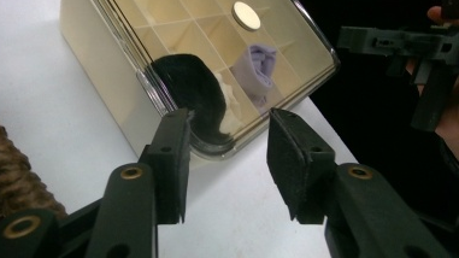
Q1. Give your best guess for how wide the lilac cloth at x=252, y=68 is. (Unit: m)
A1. About 0.039 m.

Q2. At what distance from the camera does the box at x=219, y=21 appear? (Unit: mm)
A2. About 316 mm.

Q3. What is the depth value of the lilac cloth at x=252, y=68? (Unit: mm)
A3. About 245 mm.

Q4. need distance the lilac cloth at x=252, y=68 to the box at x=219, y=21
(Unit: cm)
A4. About 10.2 cm.

